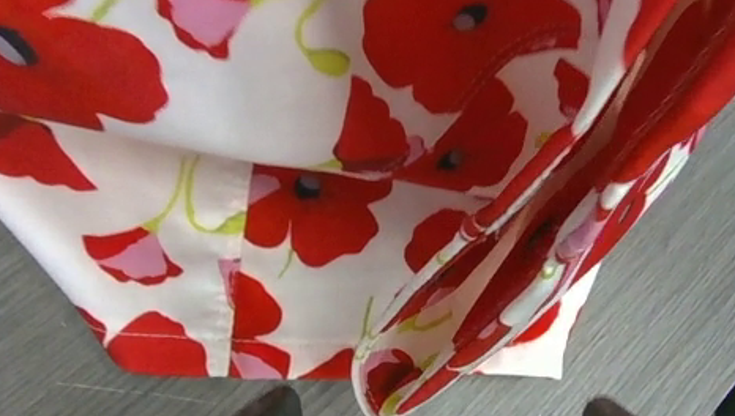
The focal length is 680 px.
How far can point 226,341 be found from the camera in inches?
8.85

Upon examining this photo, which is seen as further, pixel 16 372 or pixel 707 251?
pixel 707 251

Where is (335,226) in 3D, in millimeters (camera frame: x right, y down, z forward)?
(-10, 6, 221)

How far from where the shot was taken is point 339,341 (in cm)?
23.0

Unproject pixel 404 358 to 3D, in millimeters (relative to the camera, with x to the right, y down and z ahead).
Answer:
(12, 47, 211)

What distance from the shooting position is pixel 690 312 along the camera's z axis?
0.281m

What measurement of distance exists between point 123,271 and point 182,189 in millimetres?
32

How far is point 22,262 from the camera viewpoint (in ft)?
0.754

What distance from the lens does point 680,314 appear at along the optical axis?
0.280m

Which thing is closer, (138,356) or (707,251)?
(138,356)

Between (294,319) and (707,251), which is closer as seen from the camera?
(294,319)

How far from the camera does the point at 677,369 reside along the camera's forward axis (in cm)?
27.5

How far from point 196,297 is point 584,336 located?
152mm

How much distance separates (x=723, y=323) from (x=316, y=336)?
0.184 m

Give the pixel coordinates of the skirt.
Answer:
(336, 66)

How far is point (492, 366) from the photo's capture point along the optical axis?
25.0 cm

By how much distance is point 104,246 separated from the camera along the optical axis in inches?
8.49
